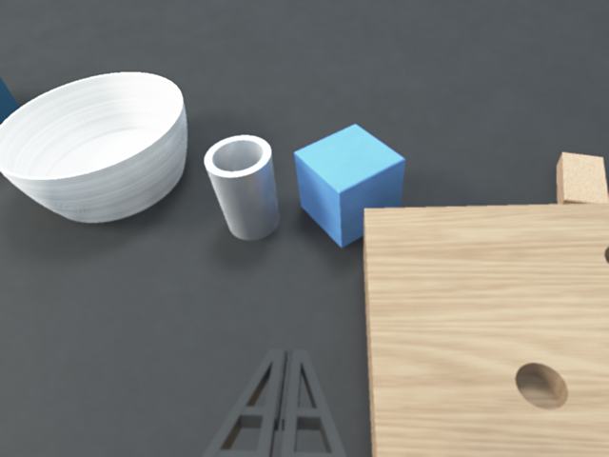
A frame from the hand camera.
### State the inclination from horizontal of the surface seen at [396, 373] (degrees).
0 deg

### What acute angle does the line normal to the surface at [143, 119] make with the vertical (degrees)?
70 deg

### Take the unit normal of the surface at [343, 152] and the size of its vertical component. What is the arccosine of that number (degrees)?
0 deg

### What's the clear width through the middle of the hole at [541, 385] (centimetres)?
1.9 centimeters

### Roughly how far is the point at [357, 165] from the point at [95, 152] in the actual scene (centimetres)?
24.8 centimeters

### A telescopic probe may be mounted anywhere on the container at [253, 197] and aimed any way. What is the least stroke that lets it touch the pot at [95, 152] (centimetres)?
4.6 centimeters

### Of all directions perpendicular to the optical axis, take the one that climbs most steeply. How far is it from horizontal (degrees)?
43 deg

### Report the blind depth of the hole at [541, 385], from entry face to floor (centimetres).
1.2 centimeters

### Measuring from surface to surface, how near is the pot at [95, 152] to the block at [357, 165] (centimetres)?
9.5 centimeters

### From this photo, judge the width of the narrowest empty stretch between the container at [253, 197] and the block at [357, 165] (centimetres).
1.6 centimeters

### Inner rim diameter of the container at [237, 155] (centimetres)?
3.3 centimeters

